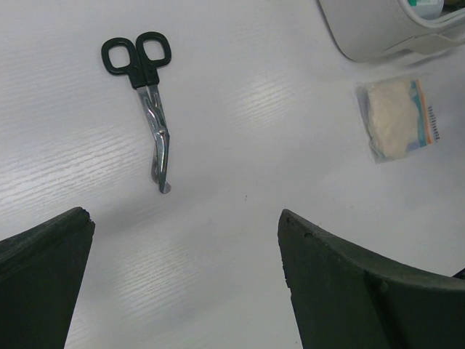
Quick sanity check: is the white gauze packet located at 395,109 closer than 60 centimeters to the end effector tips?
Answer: yes
